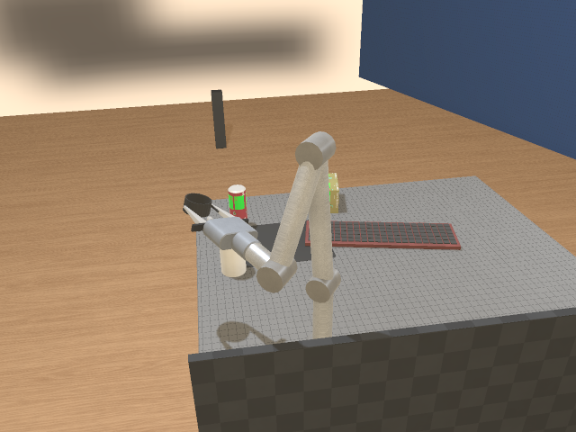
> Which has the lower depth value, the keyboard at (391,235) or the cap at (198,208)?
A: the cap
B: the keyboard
A
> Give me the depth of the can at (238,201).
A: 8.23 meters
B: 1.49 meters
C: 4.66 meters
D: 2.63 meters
B
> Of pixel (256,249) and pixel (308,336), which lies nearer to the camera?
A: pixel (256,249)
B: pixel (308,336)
A
